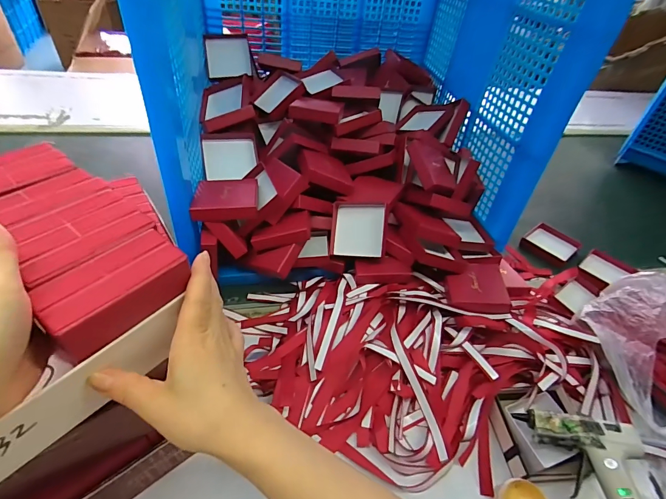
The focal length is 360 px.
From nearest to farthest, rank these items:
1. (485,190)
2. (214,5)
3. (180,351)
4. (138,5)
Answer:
1. (180,351)
2. (138,5)
3. (485,190)
4. (214,5)

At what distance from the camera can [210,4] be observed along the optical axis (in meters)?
0.74

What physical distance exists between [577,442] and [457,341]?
0.558ft

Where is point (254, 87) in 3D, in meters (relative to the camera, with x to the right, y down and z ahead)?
(-0.163, -0.337, 0.747)

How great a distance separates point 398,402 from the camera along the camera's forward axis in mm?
470

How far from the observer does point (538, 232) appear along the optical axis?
2.597 feet

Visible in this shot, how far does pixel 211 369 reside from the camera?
0.25 m

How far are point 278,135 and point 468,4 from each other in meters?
0.45

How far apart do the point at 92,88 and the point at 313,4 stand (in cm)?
80.3

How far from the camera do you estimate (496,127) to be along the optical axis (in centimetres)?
61.8

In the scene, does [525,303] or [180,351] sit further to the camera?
[525,303]

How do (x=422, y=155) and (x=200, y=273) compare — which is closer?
(x=200, y=273)

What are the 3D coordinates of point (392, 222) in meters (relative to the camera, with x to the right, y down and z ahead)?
(0.105, -0.047, 0.631)

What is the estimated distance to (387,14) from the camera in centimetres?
81.7

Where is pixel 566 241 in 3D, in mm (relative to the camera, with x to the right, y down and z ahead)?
(485, -16, 749)

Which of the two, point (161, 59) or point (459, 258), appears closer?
point (161, 59)

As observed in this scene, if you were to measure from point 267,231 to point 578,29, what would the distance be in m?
0.50

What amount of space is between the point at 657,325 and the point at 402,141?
46.3 centimetres

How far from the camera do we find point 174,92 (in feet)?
1.43

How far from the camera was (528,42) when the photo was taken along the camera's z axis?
0.54m

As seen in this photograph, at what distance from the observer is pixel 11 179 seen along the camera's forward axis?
0.30 metres

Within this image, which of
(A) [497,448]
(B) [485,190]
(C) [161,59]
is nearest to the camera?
(C) [161,59]

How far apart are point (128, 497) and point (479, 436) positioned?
396 millimetres
